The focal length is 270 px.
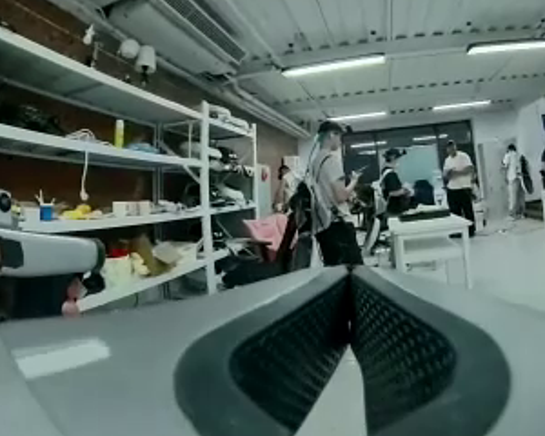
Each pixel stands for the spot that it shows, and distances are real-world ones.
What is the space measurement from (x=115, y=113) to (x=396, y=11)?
2984 millimetres

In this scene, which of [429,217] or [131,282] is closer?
[131,282]

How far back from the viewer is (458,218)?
2027 millimetres

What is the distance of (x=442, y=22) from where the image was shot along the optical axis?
7.190 ft

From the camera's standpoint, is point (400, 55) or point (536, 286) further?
point (400, 55)

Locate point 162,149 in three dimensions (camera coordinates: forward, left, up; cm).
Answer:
(284.6, 115.2, 64.8)

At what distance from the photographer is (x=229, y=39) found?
2573 mm

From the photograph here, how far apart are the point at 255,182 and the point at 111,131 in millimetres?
1777

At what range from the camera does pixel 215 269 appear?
9.383ft

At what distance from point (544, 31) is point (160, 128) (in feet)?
16.23

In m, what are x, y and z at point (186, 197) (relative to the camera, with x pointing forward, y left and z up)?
(2.955, 0.891, 0.193)

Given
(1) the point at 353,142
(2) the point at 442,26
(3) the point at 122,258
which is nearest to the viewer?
(3) the point at 122,258

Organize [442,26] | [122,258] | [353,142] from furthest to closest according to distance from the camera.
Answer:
[353,142] > [442,26] > [122,258]

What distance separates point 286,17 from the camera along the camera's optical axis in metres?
2.41

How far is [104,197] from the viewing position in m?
2.44

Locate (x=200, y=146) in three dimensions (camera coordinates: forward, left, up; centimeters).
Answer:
(261.5, 69.3, 64.6)

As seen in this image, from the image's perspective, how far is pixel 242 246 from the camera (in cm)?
324.9

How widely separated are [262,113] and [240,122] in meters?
1.53

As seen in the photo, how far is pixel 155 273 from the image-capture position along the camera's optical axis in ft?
6.92

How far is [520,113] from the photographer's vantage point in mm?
3917

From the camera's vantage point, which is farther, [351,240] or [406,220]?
[406,220]

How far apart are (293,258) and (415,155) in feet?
13.17

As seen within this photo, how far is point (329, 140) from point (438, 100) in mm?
3564
